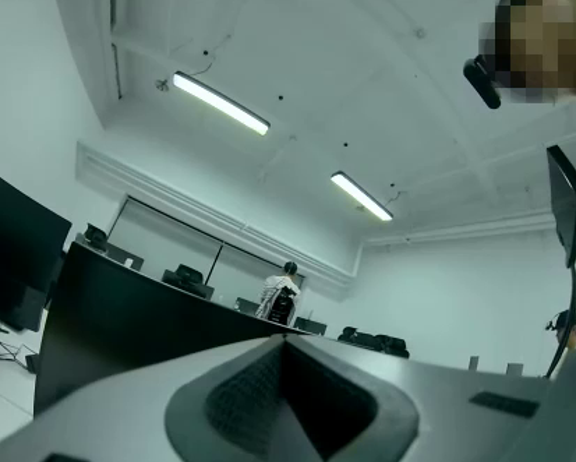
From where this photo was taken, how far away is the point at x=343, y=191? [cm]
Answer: 347 centimeters.
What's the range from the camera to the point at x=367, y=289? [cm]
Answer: 377 centimeters.
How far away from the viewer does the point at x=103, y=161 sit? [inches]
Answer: 91 inches.
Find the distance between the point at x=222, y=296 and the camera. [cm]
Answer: 333 centimeters.
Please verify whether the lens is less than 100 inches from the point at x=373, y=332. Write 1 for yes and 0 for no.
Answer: 0
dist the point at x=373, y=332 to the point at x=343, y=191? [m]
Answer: 2.45 meters.
